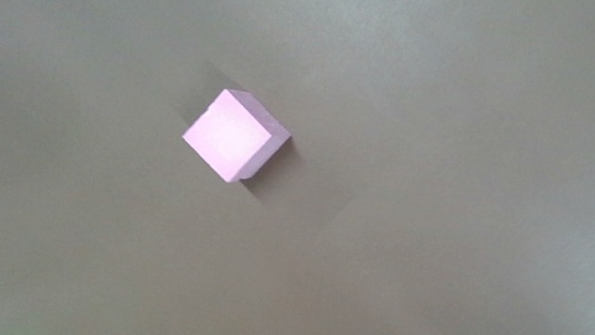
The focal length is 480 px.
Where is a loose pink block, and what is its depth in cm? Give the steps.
Pixel: (236, 135)
Edge pixels: (208, 163), (264, 107)
Span in the image = sqrt((264 - 208)^2 + (163 - 107)^2) = 79 px
Physical span: about 7.7 cm
Distance = focal length * physical span / span in the image = 480 * 7.7 / 79 = 46.8 cm
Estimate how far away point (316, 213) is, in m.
0.496
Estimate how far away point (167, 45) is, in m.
0.482
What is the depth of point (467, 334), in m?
0.500
